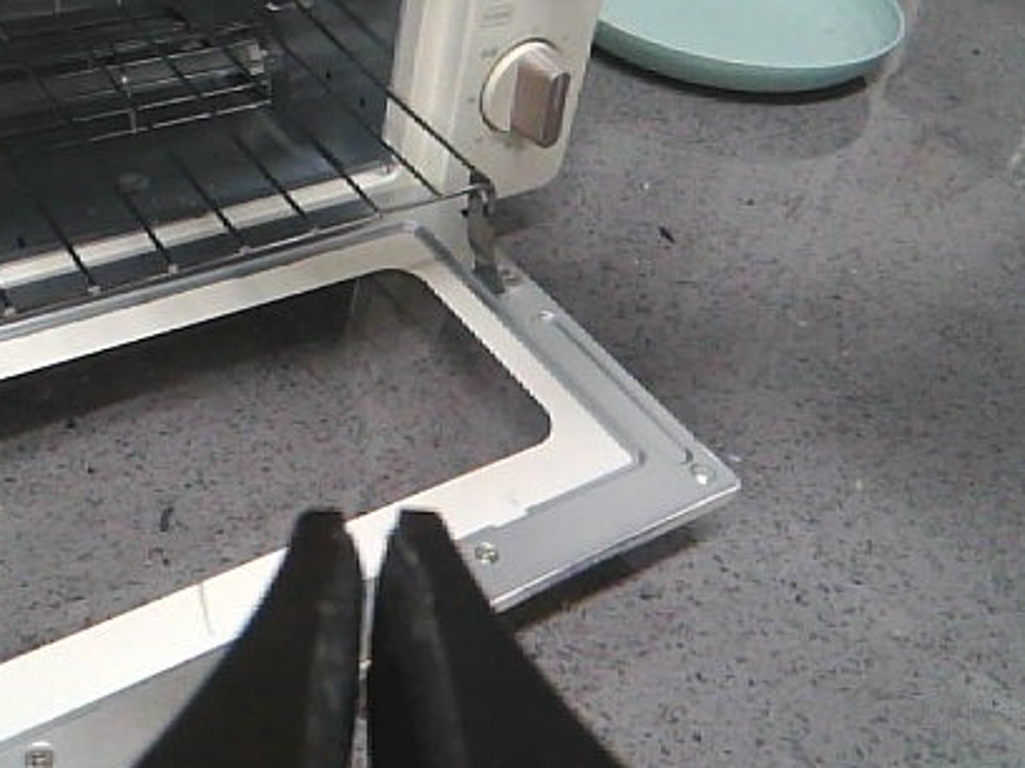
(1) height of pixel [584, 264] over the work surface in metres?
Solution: 0.000 metres
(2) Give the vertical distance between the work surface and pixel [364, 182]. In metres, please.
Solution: 0.047 metres
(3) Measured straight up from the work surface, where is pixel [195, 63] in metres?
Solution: 0.037 metres
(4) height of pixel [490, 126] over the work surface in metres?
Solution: 0.066 metres
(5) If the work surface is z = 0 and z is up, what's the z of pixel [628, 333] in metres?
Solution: 0.000 metres
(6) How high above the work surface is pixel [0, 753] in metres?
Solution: 0.036 metres
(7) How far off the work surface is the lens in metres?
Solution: 0.285 metres
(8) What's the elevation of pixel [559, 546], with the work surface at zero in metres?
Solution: 0.034 metres
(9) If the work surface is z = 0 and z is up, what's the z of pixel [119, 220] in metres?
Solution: 0.039 metres
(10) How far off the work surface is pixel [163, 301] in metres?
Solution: 0.037 metres
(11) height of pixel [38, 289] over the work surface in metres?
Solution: 0.042 metres
